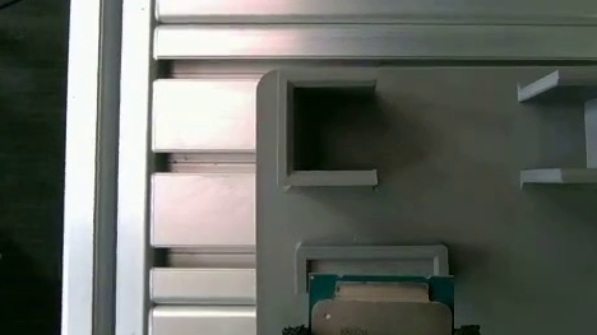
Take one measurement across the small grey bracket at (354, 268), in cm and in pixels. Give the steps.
Real size ≈ 5.8 cm
Edge pixels: (295, 268), (448, 268)
Size in pixels = 448 − 295 = 153 px
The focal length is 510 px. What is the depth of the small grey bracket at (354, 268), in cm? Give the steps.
Depth = focal length × real size / size in pixels = 510 × 5.8 / 153 = 19.3 cm
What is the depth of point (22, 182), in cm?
104.7
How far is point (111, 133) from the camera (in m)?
0.215
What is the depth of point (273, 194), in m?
0.205
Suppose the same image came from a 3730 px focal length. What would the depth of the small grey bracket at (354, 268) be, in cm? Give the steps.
Depth = focal length × real size / size in pixels = 3730 × 5.8 / 153 = 141.4 cm
